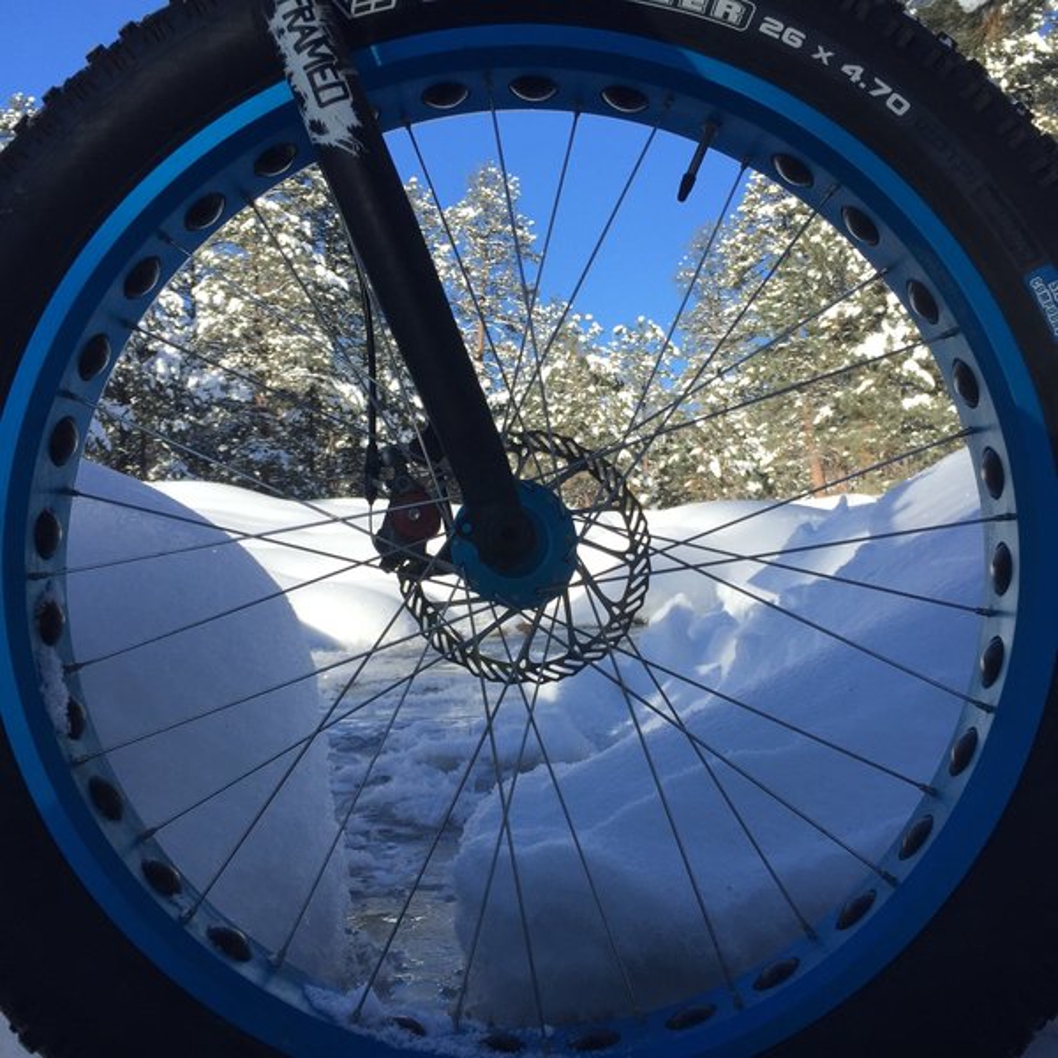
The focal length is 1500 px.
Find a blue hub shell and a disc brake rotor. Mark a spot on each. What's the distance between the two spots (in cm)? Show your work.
Blue hub shell: at (535, 563), depth ≈ 80.2 cm
Disc brake rotor: at (565, 610), depth ≈ 88.0 cm
Gap across the image ≈ 3.5 cm
Depth gap = 88.0 - 80.2 = 7.8 cm
Straight-line distance = √(gap across the image² + depth gap²) = √(3.5² + 7.8²) = 8.5 cm
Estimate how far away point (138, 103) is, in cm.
73.2
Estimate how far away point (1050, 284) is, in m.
0.716
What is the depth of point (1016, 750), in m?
0.718
